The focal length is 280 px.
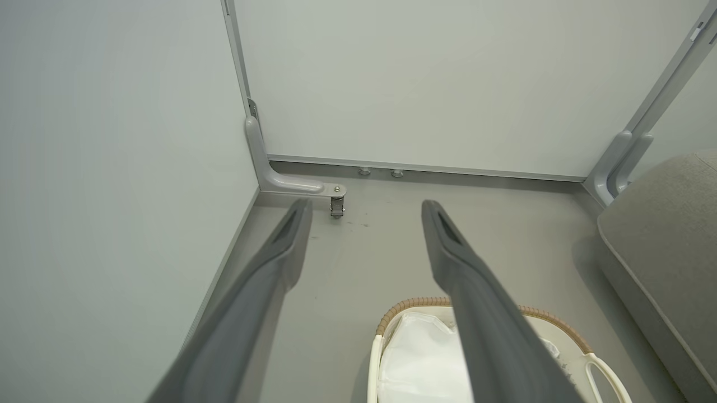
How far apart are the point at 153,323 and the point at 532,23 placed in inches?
31.87

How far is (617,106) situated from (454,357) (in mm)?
710

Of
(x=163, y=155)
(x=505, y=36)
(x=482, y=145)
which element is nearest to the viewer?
(x=163, y=155)

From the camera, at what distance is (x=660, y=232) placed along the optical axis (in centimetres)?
44.7

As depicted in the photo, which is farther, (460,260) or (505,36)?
(505,36)

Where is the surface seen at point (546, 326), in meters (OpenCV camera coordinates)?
(0.275, 0.197, 0.389)

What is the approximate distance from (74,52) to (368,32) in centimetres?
47.8

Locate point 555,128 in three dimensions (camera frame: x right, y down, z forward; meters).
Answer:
(0.502, -0.163, 0.686)

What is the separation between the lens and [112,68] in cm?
24.1

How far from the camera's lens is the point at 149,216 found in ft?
1.006

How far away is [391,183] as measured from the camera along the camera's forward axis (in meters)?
0.827

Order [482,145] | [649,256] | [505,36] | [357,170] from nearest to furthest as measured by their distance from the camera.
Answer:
[649,256]
[505,36]
[482,145]
[357,170]

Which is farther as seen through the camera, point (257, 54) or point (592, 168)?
point (592, 168)

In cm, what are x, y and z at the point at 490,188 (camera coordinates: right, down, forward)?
(40.4, -1.0, 83.7)

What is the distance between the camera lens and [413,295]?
1.847 ft

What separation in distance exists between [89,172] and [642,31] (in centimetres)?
93.8

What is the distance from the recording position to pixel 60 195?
0.204m

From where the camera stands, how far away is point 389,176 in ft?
2.807

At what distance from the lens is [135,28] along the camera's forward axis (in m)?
0.262

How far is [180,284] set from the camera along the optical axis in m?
0.372

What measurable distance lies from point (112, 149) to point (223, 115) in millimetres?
231

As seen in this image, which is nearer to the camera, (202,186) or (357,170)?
(202,186)

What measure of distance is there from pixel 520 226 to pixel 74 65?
86.2 centimetres
